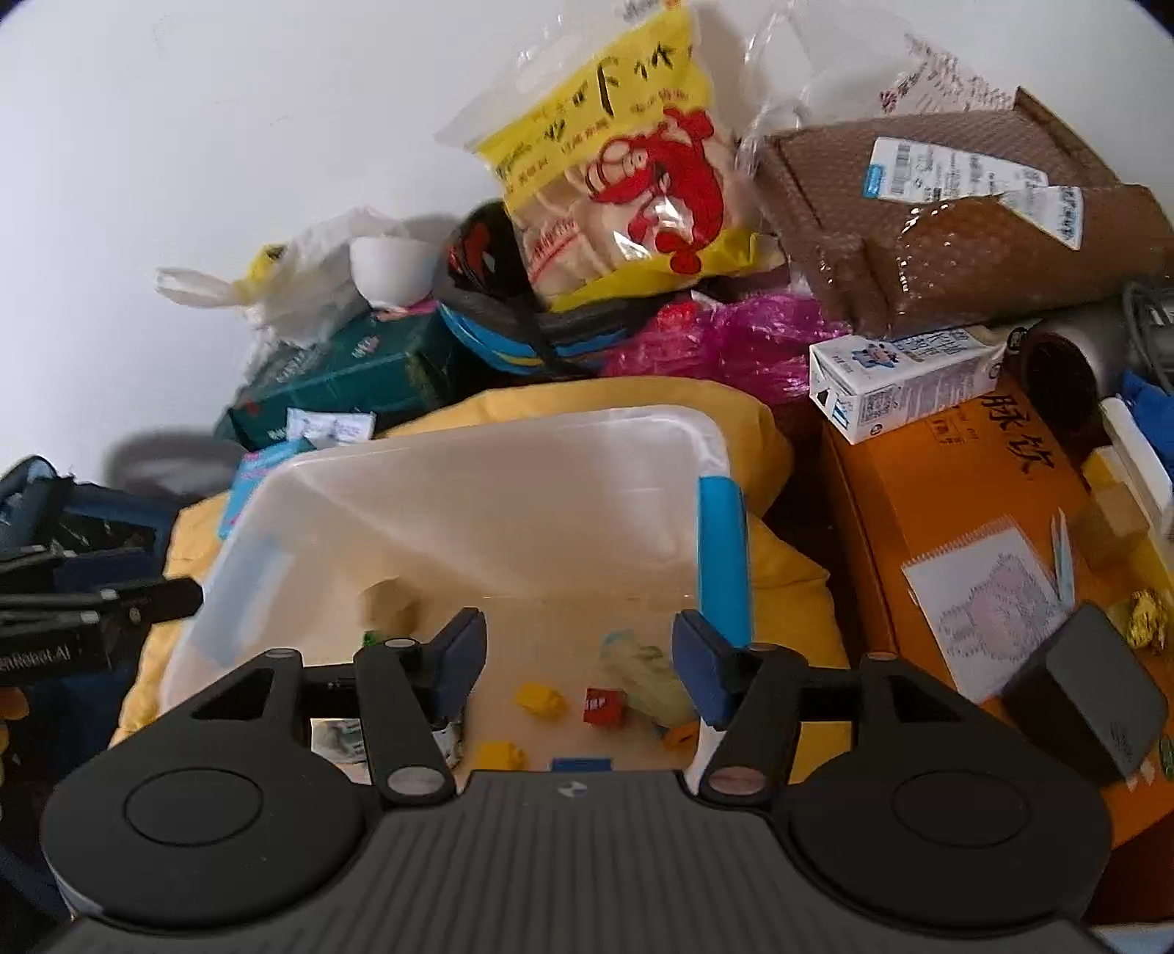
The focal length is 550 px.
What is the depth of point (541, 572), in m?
0.33
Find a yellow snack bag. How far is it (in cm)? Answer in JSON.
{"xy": [623, 162], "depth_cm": 34.7}
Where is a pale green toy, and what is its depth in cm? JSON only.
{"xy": [645, 672], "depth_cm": 28.0}
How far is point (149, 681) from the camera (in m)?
0.34
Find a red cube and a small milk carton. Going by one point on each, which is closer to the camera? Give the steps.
Red cube: pixel (603, 707), depth ≈ 27.7 cm
Small milk carton: pixel (905, 382), depth ≈ 23.5 cm
Compare the depths: 23.5 < 27.7
Answer: small milk carton
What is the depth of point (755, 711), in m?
0.07
